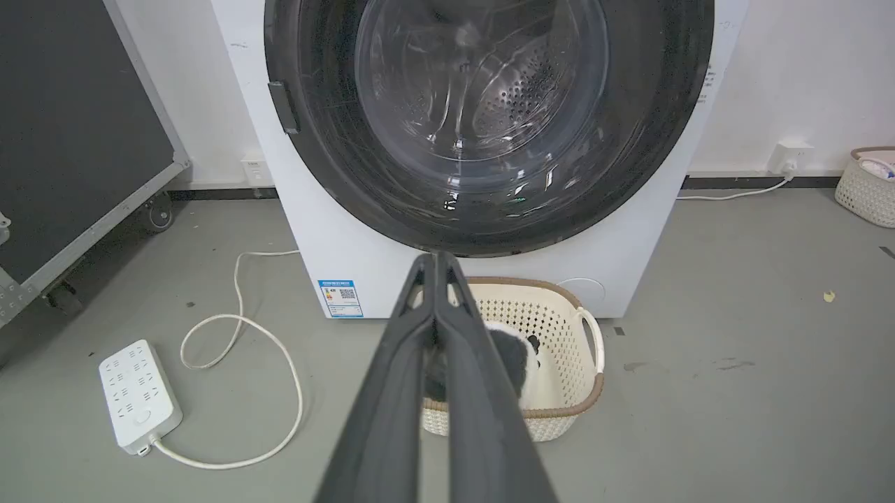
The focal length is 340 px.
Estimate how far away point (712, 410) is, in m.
0.557
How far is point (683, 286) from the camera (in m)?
0.780
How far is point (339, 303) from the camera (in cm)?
67.9
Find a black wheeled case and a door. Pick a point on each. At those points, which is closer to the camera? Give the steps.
Black wheeled case: pixel (70, 139), depth ≈ 74.4 cm
Door: pixel (329, 168), depth ≈ 46.2 cm
Compare the depths: 46.2 < 74.4
Closer to the camera: door
